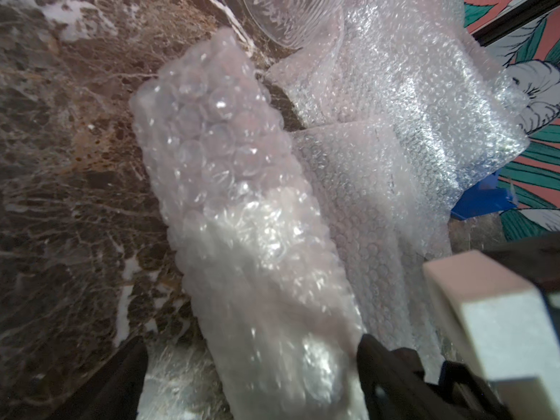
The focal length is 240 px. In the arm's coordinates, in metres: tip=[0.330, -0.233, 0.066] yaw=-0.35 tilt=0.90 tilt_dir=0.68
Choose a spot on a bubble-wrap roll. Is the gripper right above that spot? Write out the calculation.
Bubble-wrap roll: at (267, 286)
Going straight down, the gripper lands at: (200, 327)
Offset right in the image ≈ 0.003 m
Offset up in the image ≈ 0.021 m
Image right, in the arm's axes = (cos(yaw), sin(yaw)) = (cos(-0.35), sin(-0.35)) = (0.939, -0.343)
Image up, in the arm's axes = (-sin(yaw), cos(yaw)) = (0.343, 0.939)
Move = offset right · image right + offset up · image up = 0.003 · (0.939, -0.343) + 0.021 · (0.343, 0.939) = (0.010, 0.019) m
Target = tip + move = (0.330, -0.233) + (0.010, 0.019) = (0.340, -0.214) m
Distance to move = √(0.010² + 0.019²) = 0.021 m
Lined up (within 0.02 m)? 0.021 ≥ 0.02, so no
